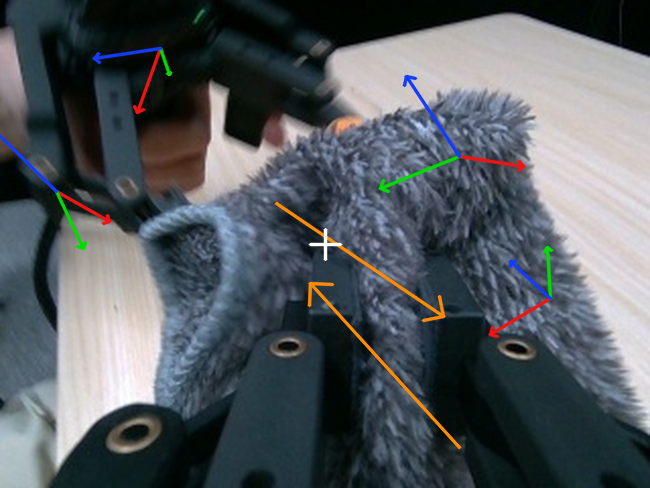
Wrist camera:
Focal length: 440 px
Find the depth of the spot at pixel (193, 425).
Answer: 6.7 centimetres
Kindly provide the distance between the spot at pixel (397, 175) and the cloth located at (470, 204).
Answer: 1.8 centimetres
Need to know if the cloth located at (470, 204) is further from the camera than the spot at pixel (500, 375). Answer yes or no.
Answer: Yes
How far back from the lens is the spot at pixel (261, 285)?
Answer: 8.8 centimetres
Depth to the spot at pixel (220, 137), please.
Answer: 40.7 centimetres
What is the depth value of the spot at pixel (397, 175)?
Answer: 8.9 centimetres
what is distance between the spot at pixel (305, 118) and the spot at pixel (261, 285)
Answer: 10.4 centimetres
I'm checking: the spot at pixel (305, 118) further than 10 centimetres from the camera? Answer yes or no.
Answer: Yes
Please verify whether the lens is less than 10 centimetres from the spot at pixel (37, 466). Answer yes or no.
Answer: No
